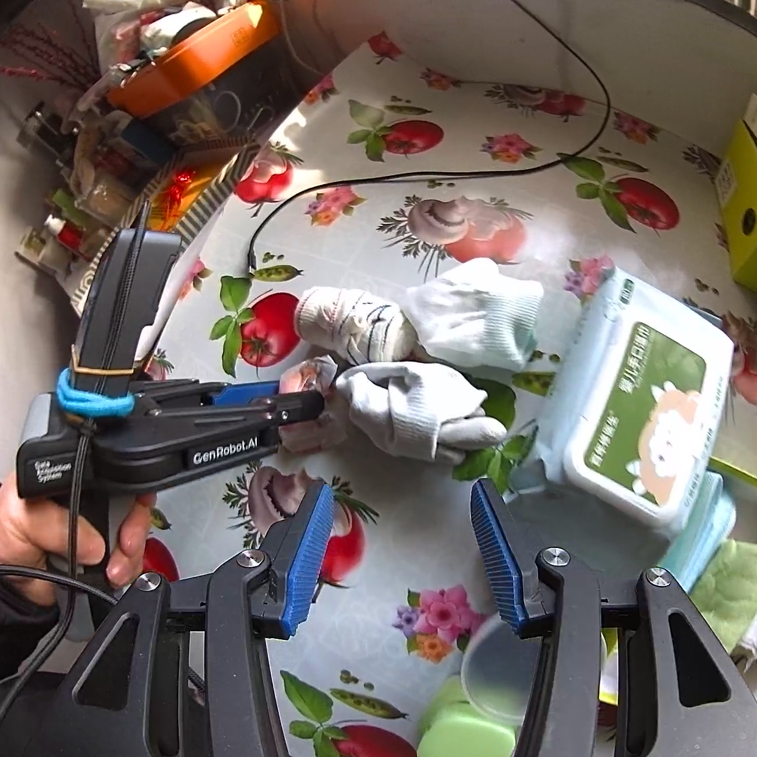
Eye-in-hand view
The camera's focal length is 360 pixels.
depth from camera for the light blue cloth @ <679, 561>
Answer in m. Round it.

around 0.14 m

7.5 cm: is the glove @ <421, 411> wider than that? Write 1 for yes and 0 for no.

0

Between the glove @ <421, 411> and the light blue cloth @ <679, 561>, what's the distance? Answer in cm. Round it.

around 17 cm

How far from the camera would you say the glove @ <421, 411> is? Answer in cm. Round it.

around 18 cm

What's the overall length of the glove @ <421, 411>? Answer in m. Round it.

around 0.08 m

